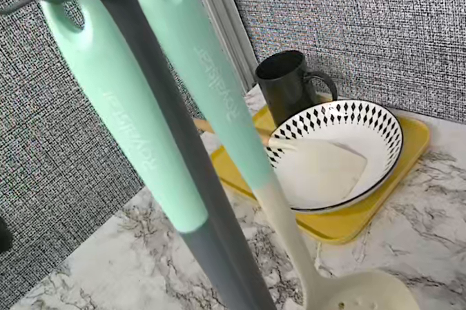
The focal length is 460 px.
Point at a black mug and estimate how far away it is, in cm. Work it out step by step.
Pixel: (284, 78)
Edge pixels: (279, 52), (305, 108)
Span in pixels = sqrt((305 - 279)**2 + (108 - 52)**2) = 62 px
Real span ~ 10.2 cm
Distance = focal length * real span / span in pixels = 460 * 10.2 / 62 = 75.7 cm
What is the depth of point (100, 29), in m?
0.151
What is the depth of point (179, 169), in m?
0.182
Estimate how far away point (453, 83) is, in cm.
64.4
